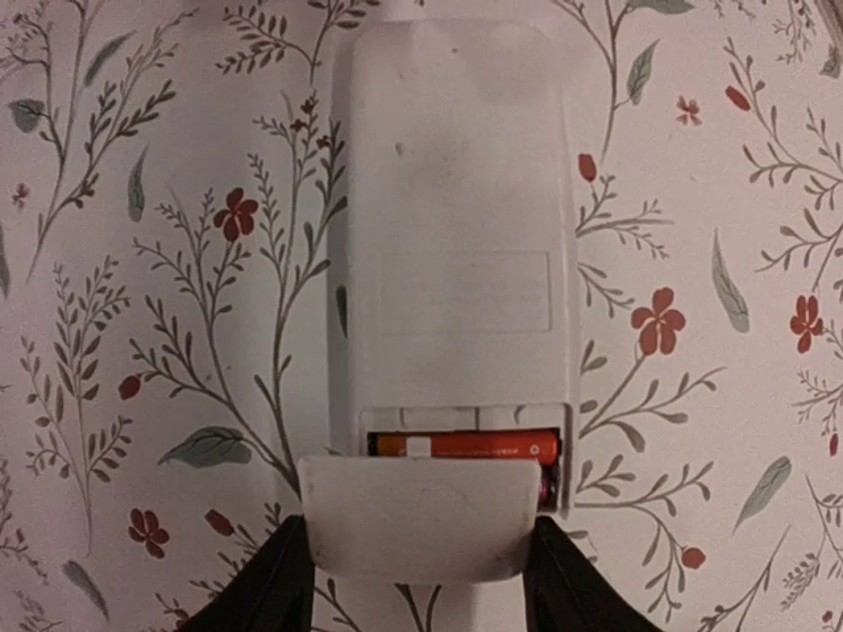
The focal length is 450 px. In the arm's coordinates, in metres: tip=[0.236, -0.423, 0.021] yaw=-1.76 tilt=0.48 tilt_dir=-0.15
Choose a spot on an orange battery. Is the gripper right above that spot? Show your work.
Orange battery: at (507, 444)
Spot straight below the gripper: (419, 541)
Offset right in the picture ≈ 0.020 m
Offset up in the picture ≈ 0.022 m
Picture right, in the arm's axes = (cos(yaw), sin(yaw)) = (cos(-1.76), sin(-1.76)) = (-0.188, -0.982)
Picture up, in the arm's axes = (-sin(yaw), cos(yaw)) = (0.982, -0.188)
Move = offset right × picture right + offset up × picture up = 0.020 × (-0.188, -0.982) + 0.022 × (0.982, -0.188) = (0.018, -0.024) m
Goal = tip + move = (0.236, -0.423) + (0.018, -0.024) = (0.254, -0.447) m
Distance to move = √(0.018² + (-0.024)²) = 0.030 m
Lined up (within 0.02 m)? 0.030 ≥ 0.02, so no
